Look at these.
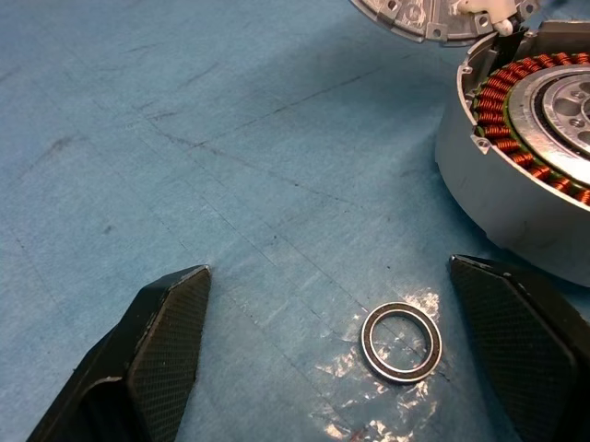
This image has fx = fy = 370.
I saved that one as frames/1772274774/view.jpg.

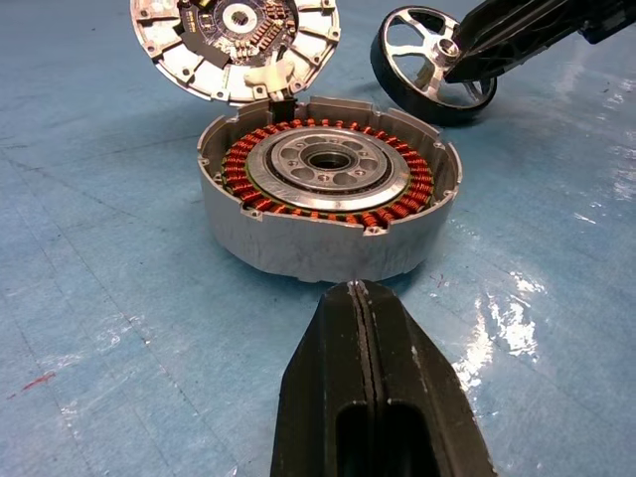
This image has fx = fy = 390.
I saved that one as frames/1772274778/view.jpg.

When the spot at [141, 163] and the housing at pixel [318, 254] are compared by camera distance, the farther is the spot at [141, 163].
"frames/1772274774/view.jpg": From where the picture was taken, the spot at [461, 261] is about 97 mm away.
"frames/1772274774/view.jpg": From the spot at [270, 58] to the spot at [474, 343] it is 149 mm.
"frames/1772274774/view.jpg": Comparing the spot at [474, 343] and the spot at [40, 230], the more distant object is the spot at [40, 230].
